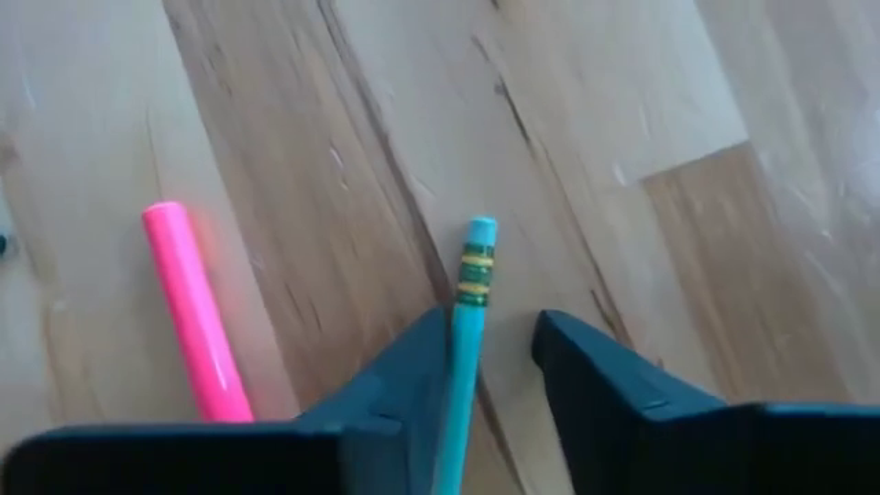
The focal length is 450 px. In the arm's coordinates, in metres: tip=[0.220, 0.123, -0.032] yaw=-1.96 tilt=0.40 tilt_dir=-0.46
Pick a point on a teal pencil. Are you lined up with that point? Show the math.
Teal pencil: pixel (476, 268)
Where the gripper would land: (487, 326)
Gap right in the picture ≈ -0.004 m
Gap up in the picture ≈ 0.015 m
Picture right, in the arm's axes = (cos(yaw), sin(yaw)) = (cos(-1.96), sin(-1.96)) = (-0.379, -0.925)
Picture up, in the arm's axes = (-sin(yaw), cos(yaw)) = (0.925, -0.379)
Move = gap right × picture right + gap up × picture up = -0.004 × (-0.379, -0.925) + 0.015 × (0.925, -0.379) = (0.015, -0.002) m
New position = tip + move = (0.220, 0.123) + (0.015, -0.002) = (0.235, 0.121) m
Distance to move = √(0.015² + (-0.002)²) = 0.015 m
Lined up (within 0.02 m)? 0.015 < 0.02, so yes
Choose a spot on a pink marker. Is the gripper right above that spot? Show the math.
Pink marker: pixel (193, 316)
Where the gripper would land: (487, 326)
Gap right in the picture ≈ -0.062 m
Gap up in the picture ≈ 0.004 m
Picture right, in the arm's axes = (cos(yaw), sin(yaw)) = (cos(-1.96), sin(-1.96)) = (-0.379, -0.925)
Picture up, in the arm's axes = (-sin(yaw), cos(yaw)) = (0.925, -0.379)
Move = gap right × picture right + gap up × picture up = -0.062 × (-0.379, -0.925) + 0.004 × (0.925, -0.379) = (0.027, 0.056) m
New position = tip + move = (0.220, 0.123) + (0.027, 0.056) = (0.247, 0.179) m
Distance to move = √(0.027² + 0.056²) = 0.062 m
Lined up (within 0.02 m)? 0.062 ≥ 0.02, so no
